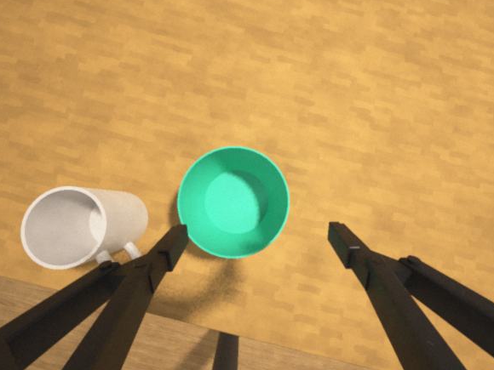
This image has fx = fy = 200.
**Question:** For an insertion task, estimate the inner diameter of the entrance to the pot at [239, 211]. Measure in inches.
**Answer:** 4.2 in.

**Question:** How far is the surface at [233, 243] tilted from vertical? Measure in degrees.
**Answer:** 15 deg.

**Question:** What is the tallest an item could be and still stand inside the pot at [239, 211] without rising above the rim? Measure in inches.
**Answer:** 2.3 in.

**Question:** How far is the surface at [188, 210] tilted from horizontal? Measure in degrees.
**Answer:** 81 deg.

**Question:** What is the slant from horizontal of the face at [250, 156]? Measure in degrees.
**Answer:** 82 deg.

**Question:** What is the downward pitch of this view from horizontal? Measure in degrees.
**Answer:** 84 deg.

